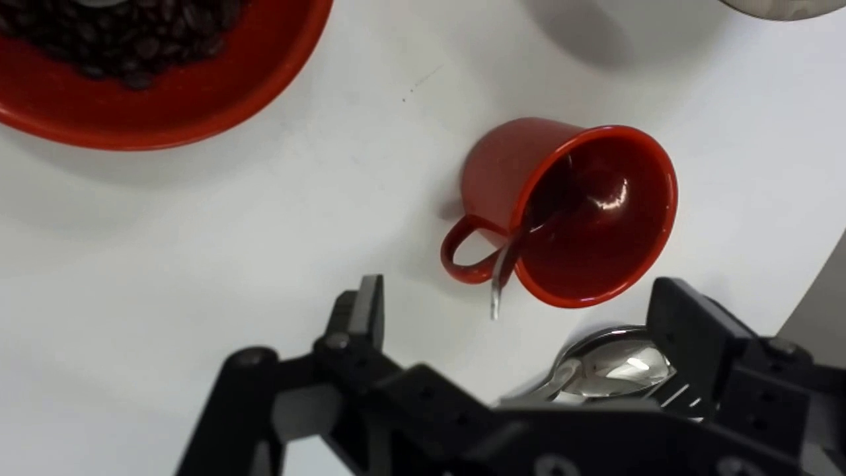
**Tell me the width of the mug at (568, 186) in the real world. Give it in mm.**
113 millimetres

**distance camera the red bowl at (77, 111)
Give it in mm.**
192 millimetres

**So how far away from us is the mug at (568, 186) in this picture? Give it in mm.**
284 millimetres

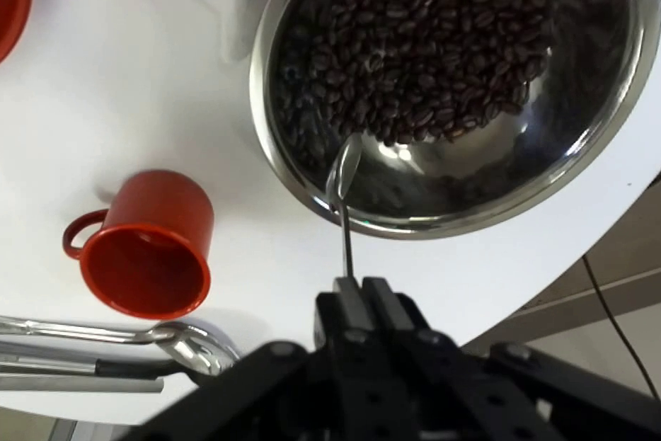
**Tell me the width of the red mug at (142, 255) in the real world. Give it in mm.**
107 millimetres

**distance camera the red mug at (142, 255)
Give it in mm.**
411 millimetres

